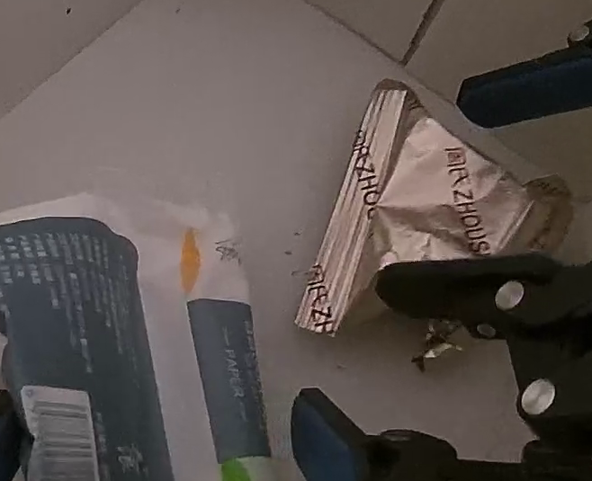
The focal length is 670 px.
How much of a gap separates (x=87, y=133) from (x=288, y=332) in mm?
102

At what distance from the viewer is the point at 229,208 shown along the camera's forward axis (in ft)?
0.782

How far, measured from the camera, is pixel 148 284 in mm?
169

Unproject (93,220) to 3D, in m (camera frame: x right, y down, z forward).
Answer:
(-0.053, -0.005, 0.171)

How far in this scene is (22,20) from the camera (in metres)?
0.200

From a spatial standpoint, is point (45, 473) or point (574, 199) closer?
point (45, 473)

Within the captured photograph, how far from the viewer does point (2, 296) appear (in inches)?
5.52

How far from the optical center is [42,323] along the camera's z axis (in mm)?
140

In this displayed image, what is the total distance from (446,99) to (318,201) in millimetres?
82

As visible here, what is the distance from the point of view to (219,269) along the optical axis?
0.182 metres

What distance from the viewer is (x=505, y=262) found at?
154 millimetres

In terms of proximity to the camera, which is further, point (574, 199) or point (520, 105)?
point (574, 199)

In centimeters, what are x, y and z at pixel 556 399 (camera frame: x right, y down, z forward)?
(5.1, 3.0, 11.9)

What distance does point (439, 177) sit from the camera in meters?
0.213

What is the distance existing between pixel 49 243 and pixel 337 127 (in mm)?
141

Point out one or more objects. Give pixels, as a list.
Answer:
- tissue pack (95,364)

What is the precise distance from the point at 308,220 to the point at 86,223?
9.6cm

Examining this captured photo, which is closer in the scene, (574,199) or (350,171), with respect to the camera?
(350,171)
